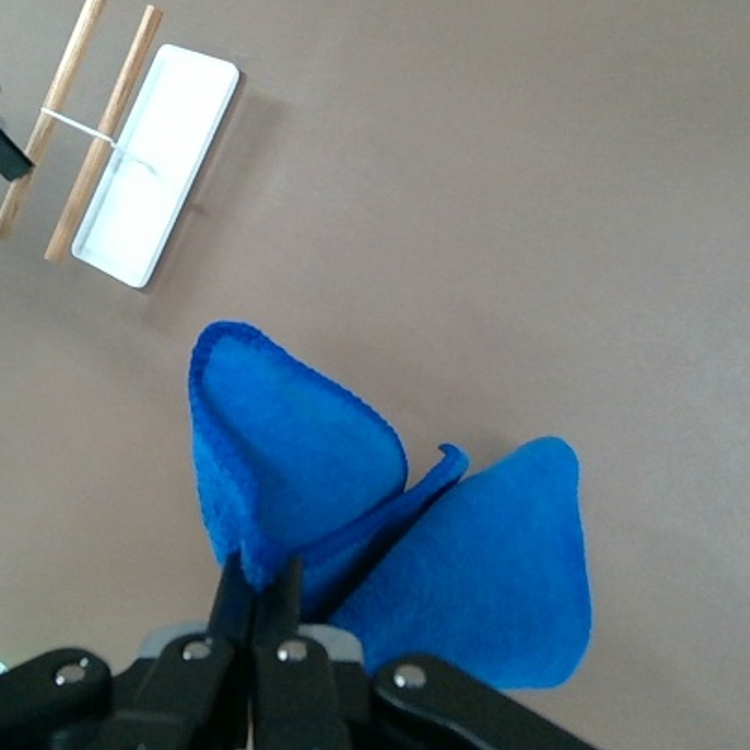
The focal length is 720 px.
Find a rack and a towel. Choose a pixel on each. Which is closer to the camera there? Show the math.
Rack: pixel (152, 137), depth ≈ 74.4 cm
Towel: pixel (458, 537), depth ≈ 20.4 cm
Compare the depths: 20.4 < 74.4
Answer: towel
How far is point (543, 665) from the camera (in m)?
0.20
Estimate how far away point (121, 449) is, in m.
0.71
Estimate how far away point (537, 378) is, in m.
0.55
